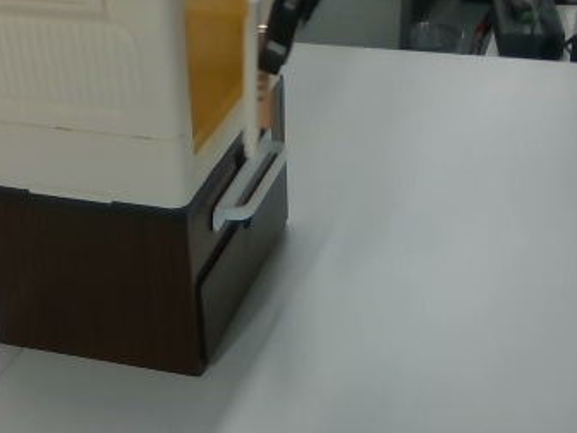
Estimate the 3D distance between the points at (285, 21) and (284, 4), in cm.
2.2
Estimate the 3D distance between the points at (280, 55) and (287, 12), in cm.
8.0
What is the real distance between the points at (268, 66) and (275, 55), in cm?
1.4
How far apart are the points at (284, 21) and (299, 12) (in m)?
0.022
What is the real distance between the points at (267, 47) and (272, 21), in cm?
5.0
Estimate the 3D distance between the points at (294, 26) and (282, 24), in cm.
1.2
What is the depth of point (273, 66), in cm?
96.3
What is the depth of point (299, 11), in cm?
87.8
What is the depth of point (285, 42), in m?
0.922
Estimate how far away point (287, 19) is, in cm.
89.7
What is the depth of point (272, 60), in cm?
96.0
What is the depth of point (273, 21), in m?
0.903
